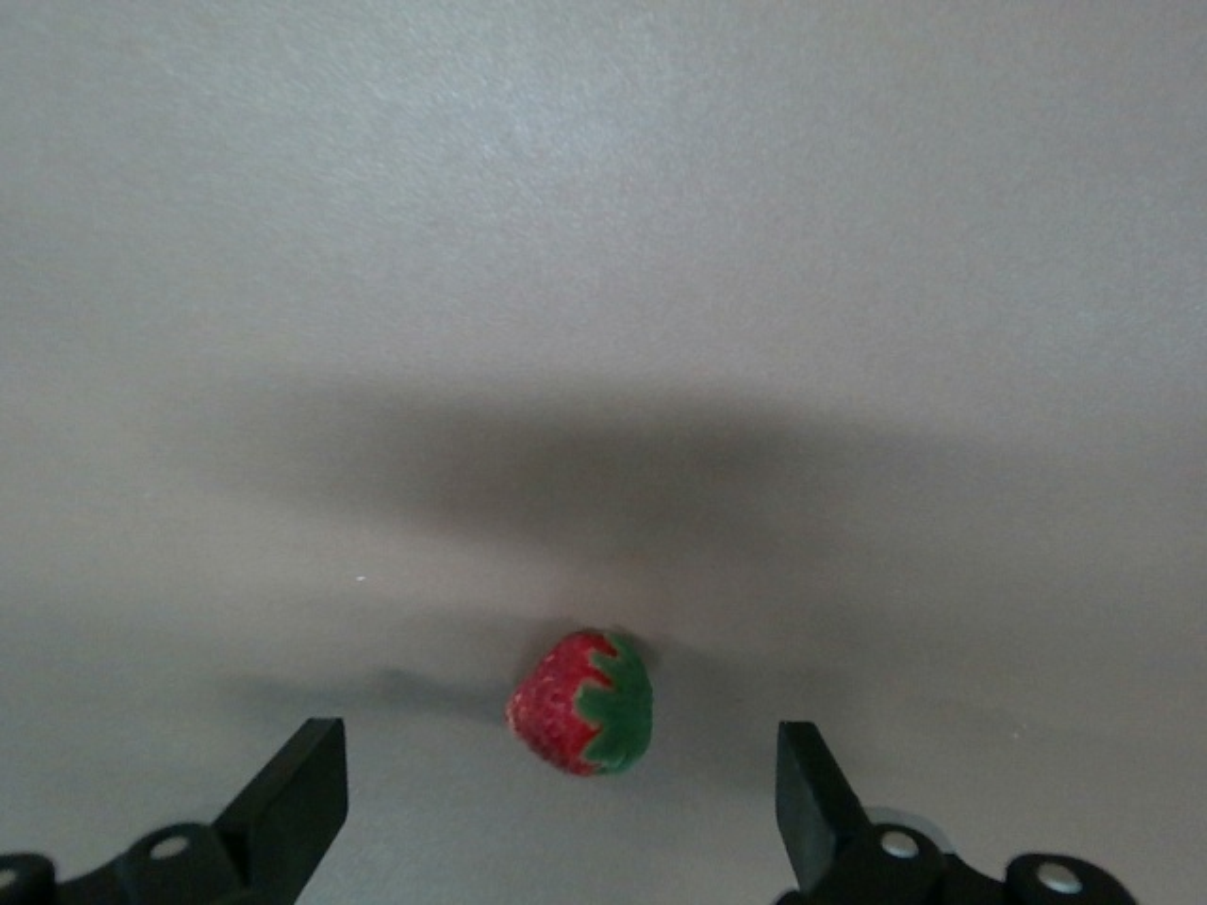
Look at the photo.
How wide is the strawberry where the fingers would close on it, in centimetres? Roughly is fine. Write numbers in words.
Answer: Three centimetres.
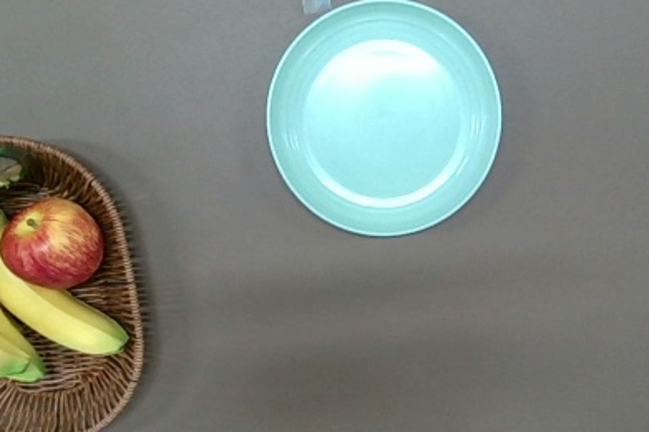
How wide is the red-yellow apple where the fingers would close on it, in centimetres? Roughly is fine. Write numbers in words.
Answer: Eight centimetres.
